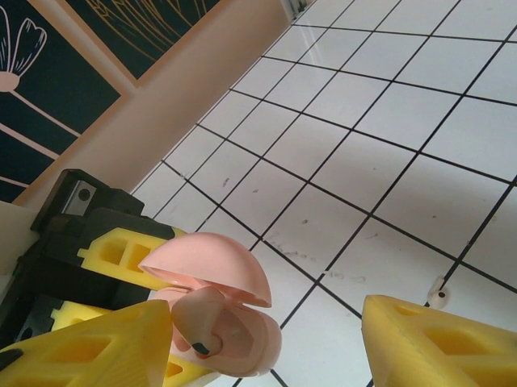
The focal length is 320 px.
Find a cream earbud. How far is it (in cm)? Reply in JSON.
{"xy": [196, 310], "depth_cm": 9.8}
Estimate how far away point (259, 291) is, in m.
0.093
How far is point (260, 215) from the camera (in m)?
0.441
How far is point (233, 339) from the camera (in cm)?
9.7
